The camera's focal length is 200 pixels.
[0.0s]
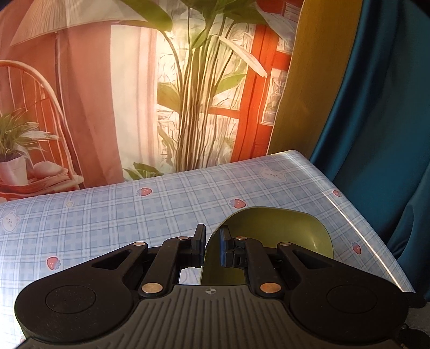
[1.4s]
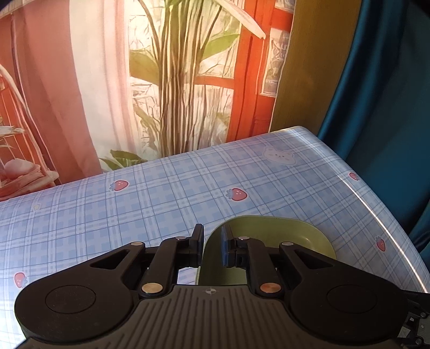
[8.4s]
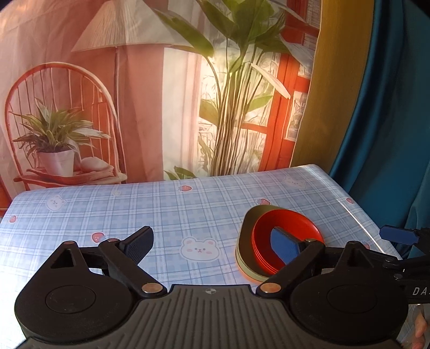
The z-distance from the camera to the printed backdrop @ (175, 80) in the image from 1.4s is 12.5 in.
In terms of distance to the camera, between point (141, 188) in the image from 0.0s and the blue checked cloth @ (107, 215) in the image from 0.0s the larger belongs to point (141, 188) in the image from 0.0s.
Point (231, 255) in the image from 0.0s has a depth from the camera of 4.1 in.
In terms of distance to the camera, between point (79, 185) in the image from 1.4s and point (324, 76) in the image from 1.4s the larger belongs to point (324, 76) in the image from 1.4s.
